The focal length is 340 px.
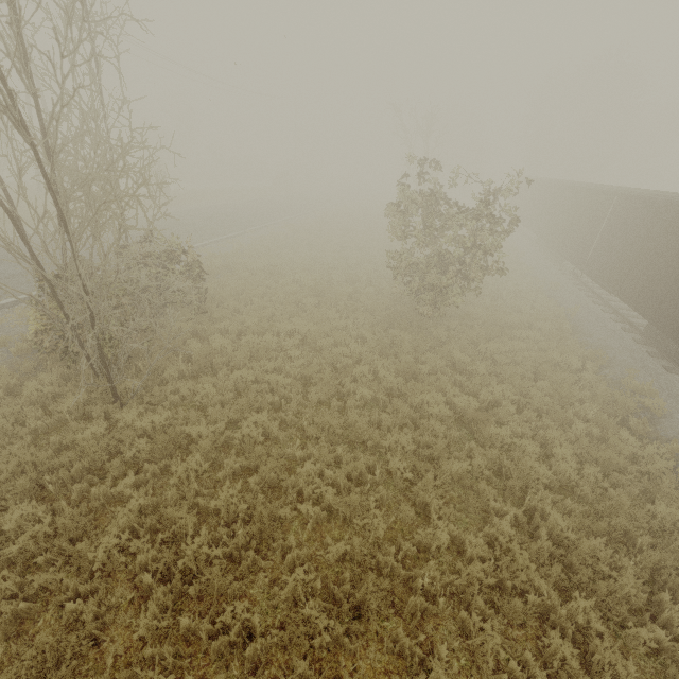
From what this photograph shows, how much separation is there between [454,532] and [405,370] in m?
4.56

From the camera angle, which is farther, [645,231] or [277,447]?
[645,231]

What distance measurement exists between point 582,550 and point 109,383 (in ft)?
31.1

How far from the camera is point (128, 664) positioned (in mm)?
4102

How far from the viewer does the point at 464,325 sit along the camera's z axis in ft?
42.4

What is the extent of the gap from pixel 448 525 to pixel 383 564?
1.36m

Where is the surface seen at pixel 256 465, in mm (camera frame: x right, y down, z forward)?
(-1622, 2449, 6613)

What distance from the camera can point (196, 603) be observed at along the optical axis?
4715 millimetres

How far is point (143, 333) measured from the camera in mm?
10141

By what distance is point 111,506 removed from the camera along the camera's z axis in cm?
523

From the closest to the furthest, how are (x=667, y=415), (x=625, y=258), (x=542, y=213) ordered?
(x=667, y=415), (x=625, y=258), (x=542, y=213)

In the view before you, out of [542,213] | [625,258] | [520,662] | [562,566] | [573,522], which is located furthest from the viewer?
[542,213]

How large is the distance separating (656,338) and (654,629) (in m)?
10.4

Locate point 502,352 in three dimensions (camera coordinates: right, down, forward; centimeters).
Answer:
(562, 46, 1171)

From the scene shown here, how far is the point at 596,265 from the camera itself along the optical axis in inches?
618

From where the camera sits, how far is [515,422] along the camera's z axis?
27.1 feet

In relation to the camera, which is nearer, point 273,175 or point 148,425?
point 148,425

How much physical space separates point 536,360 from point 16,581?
12879 mm

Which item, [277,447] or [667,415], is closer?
[277,447]

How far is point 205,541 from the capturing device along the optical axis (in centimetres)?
513

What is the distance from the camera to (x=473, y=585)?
5.04 meters

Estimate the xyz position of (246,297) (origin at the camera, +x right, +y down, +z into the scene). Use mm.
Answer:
(-3595, -1623, 13148)
